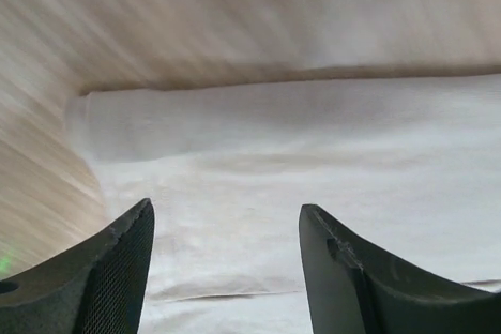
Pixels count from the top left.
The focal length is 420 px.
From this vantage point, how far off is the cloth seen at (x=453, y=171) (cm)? 19
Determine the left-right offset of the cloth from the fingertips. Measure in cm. right: 10
